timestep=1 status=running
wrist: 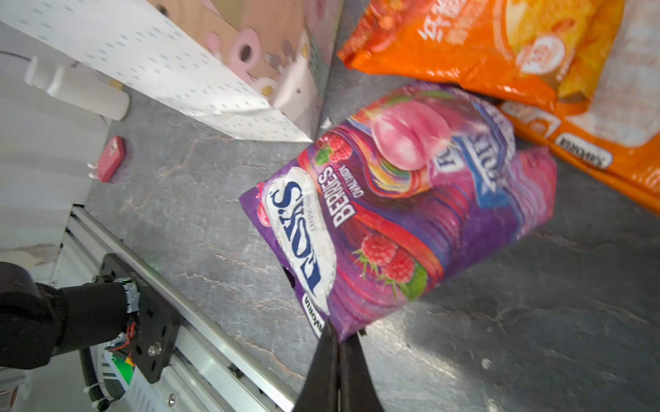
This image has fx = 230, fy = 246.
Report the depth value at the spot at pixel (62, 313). approx. 22.4 centimetres
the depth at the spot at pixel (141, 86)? approx. 17.8 centimetres
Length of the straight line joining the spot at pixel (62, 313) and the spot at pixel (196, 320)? approx. 11.9 centimetres
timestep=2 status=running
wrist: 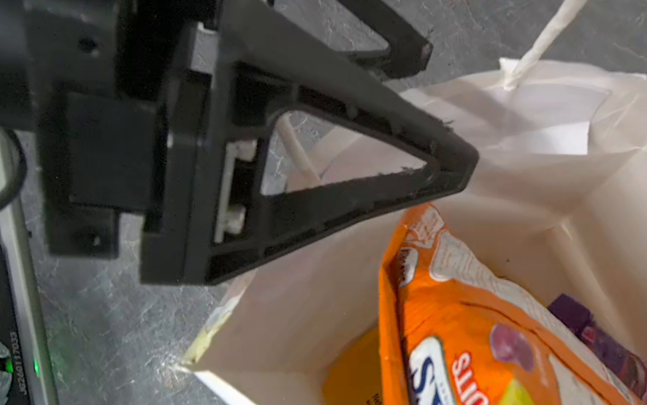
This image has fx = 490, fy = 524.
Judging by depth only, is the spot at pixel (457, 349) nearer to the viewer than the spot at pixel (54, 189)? yes
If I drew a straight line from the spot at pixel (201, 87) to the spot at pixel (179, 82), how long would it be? approx. 0.4 centimetres
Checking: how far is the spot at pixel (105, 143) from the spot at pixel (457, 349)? approx. 8.3 centimetres
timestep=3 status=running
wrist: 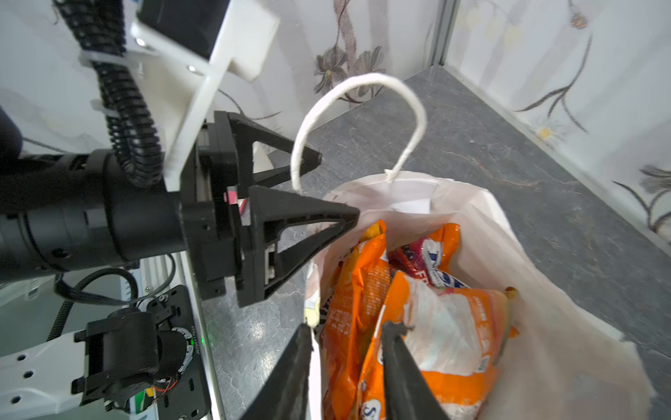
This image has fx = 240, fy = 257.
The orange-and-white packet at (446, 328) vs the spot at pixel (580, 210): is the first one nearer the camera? yes
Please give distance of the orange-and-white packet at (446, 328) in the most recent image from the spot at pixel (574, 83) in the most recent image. approx. 50.1 centimetres
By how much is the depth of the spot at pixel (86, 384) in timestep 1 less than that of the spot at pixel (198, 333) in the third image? 9.9 centimetres
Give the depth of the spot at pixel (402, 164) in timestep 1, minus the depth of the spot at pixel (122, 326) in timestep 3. -18.3 centimetres
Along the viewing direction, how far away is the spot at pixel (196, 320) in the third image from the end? approx. 24.5 centimetres
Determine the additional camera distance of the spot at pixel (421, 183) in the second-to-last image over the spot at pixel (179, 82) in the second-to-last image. approx. 2.6 centimetres
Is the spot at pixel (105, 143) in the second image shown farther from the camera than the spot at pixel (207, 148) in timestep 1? no
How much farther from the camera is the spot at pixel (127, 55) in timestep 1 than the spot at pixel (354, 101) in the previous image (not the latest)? 2.7 centimetres
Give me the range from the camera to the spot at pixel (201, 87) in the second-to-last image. approx. 12.2 centimetres
